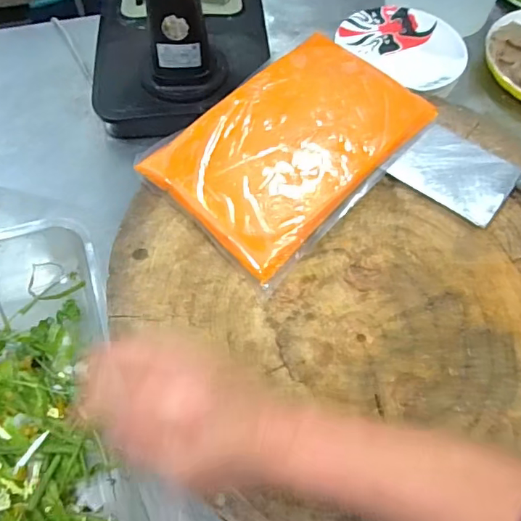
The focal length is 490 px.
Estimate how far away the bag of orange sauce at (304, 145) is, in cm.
50.0
